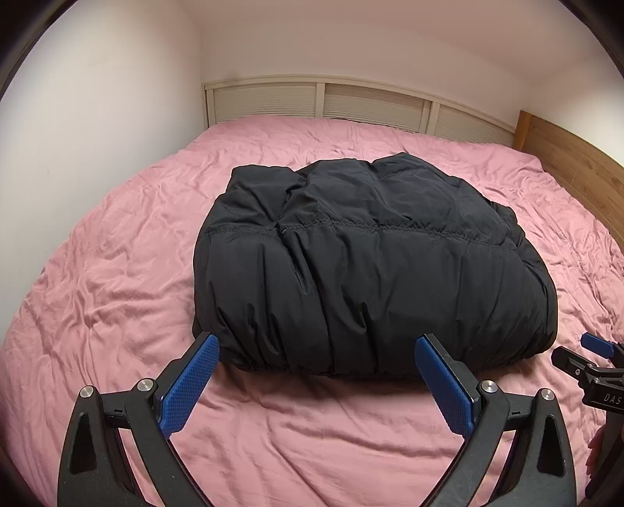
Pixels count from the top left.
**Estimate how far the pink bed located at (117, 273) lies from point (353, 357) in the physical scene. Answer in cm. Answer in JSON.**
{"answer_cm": 40.9}

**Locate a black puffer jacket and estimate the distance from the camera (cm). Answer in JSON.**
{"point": [371, 269], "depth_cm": 20.8}

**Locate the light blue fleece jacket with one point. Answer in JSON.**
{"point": null}

